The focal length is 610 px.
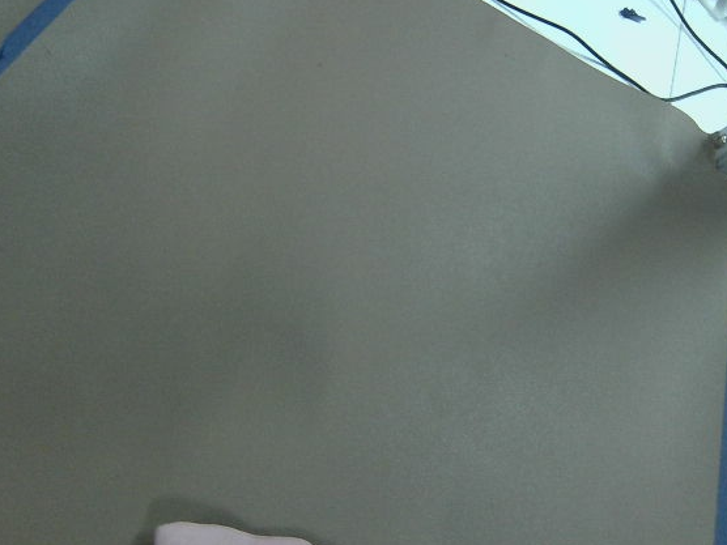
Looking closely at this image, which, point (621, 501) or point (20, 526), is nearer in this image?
point (20, 526)

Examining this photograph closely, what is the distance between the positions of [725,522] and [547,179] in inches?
7.64

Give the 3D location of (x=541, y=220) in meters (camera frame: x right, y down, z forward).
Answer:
(0.098, -0.029, 0.335)

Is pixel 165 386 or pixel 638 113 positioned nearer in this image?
pixel 165 386

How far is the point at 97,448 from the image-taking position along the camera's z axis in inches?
8.69

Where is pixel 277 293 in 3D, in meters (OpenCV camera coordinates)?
(-0.038, 0.009, 0.267)

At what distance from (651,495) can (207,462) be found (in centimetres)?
20.8

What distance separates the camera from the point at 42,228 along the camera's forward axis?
0.800ft

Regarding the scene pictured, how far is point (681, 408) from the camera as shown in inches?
12.51

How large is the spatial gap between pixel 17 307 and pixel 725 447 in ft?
1.111

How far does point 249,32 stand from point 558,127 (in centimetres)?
18.9

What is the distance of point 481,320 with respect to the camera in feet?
0.977

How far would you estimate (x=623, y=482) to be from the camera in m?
0.290

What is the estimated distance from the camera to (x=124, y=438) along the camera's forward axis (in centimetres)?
22.5

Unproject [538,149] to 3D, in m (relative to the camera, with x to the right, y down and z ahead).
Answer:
(0.101, -0.071, 0.355)

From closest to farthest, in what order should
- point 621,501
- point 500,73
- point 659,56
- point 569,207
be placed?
point 621,501
point 569,207
point 500,73
point 659,56

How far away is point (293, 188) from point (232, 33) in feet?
0.308

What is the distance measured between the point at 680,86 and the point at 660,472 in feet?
1.468

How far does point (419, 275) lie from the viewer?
0.296 metres

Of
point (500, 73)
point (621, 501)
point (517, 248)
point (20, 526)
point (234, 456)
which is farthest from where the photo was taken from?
point (500, 73)

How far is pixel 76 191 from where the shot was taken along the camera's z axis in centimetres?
25.4

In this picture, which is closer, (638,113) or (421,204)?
(421,204)

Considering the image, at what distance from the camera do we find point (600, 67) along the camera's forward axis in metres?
0.576
